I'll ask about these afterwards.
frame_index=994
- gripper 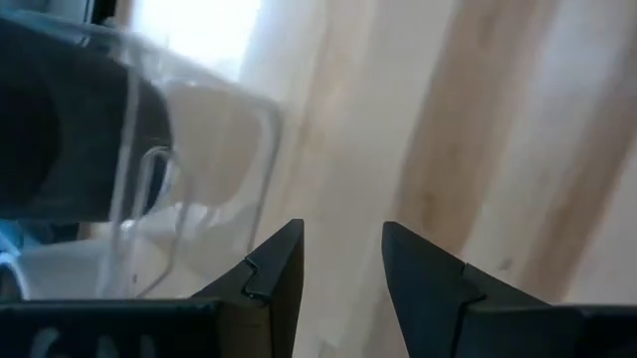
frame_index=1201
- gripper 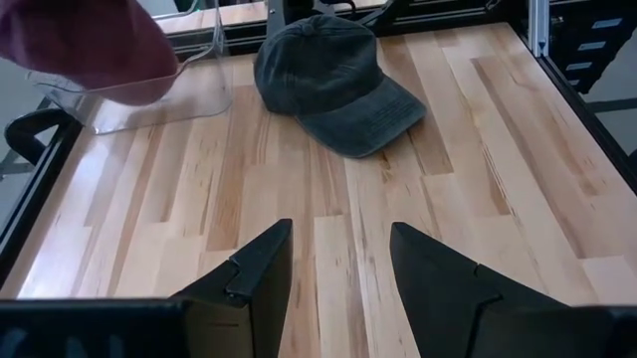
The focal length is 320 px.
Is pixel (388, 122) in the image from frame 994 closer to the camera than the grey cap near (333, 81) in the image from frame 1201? yes
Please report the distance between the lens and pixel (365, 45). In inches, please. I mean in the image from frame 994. 7.6
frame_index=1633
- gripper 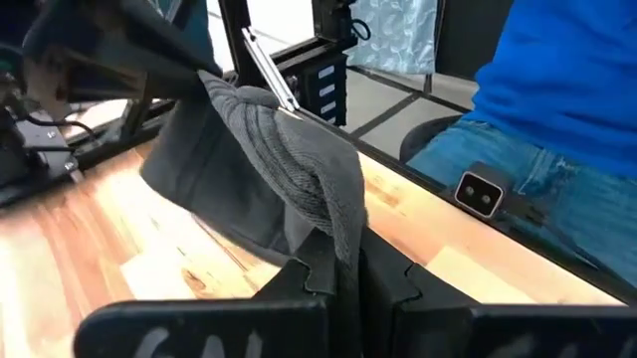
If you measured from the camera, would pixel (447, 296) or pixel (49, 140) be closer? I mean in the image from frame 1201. pixel (447, 296)
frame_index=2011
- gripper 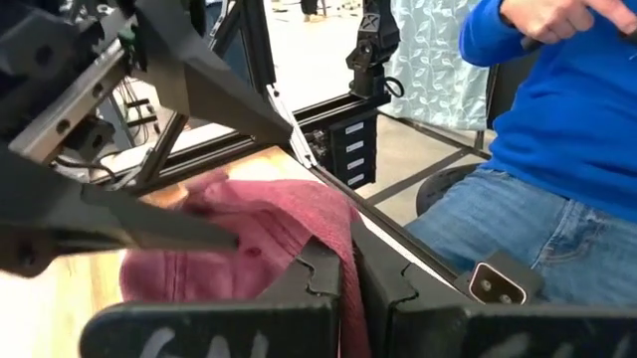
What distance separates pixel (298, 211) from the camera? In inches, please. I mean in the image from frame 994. 8.4
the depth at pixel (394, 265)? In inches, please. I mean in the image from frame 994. 3.6
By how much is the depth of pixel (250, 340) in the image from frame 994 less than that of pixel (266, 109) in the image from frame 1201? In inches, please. 17.6
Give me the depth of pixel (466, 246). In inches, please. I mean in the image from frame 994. 6.5
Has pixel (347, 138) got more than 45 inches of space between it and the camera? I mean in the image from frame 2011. no
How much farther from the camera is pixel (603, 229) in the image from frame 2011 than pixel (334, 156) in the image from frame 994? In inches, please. 9.7
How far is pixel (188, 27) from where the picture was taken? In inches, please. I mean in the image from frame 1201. 24.7
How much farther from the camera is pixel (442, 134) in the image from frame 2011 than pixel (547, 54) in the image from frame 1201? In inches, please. 69.2
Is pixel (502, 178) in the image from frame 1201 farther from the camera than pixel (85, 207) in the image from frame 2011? yes
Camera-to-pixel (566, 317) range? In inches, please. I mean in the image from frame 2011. 1.4
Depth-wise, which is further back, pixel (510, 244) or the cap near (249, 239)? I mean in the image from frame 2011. pixel (510, 244)
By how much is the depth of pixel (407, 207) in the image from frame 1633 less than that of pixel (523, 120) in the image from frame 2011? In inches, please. 7.3
